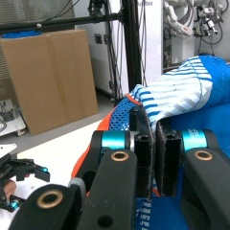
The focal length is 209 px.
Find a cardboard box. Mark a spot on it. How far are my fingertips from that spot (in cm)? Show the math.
Where the fingertips would meet: at (143, 126), depth ≈ 11.2 cm
Cardboard box: at (47, 76), depth ≈ 192.1 cm
Forward = object depth − fingertip depth = 192.1 − 11.2 = 180.9 cm
Right of the fingertips ≈ -74.2 cm
Down from the fingertips ≈ -36.2 cm
Distance = √(forward² + right² + down²) = √(180.9² + (-74.2)² + (-36.2)²) = 198.8 cm
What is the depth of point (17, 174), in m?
0.467
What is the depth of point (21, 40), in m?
1.693
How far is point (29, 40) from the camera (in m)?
1.726
